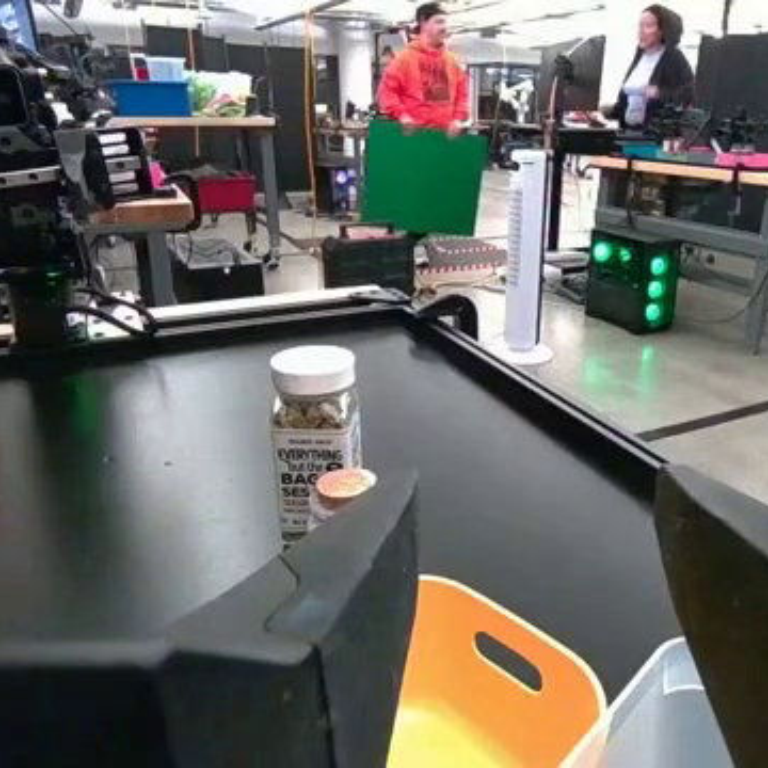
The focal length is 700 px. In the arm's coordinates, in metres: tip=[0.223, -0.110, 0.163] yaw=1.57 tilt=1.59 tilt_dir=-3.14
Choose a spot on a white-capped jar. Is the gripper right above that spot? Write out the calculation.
White-capped jar: at (312, 438)
Spot straight below the gripper: below the picture
Gap right in the picture ≈ -0.095 m
Gap up in the picture ≈ 0.251 m
Picture right, in the arm's axes = (cos(yaw), sin(yaw)) = (cos(1.57), sin(1.57)) = (0.001, 1.000)
Picture up, in the arm's axes = (-sin(yaw), cos(yaw)) = (-1.000, 0.001)
Move = gap right × picture right + gap up × picture up = -0.095 × (0.001, 1.000) + 0.251 × (-1.000, 0.001) = (-0.251, -0.095) m
Goal = tip + move = (0.223, -0.110) + (-0.251, -0.095) = (-0.028, -0.205) m
Length of the move = √((-0.251)² + (-0.095)²) = 0.268 m
Lined up (within 0.02 m)? 0.268 ≥ 0.02, so no
